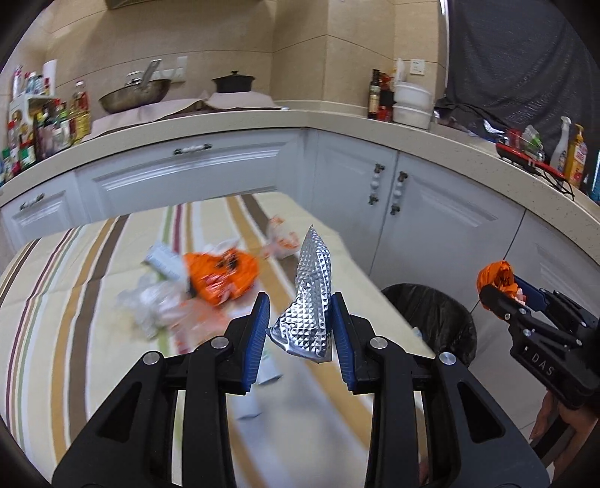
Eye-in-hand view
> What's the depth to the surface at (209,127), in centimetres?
58.1 centimetres.
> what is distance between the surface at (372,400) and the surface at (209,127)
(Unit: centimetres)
71.3 centimetres.
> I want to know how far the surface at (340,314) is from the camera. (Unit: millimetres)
97 millimetres.
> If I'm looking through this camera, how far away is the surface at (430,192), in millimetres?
469 millimetres.
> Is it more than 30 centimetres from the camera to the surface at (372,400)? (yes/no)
No.
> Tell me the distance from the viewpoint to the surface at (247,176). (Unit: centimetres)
75.0 centimetres.
